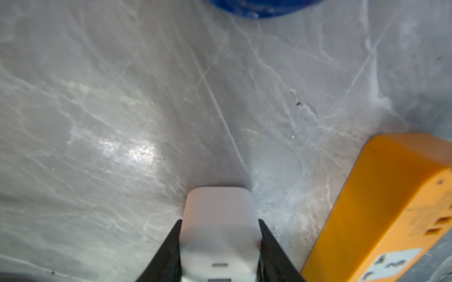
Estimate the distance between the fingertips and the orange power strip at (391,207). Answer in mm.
94
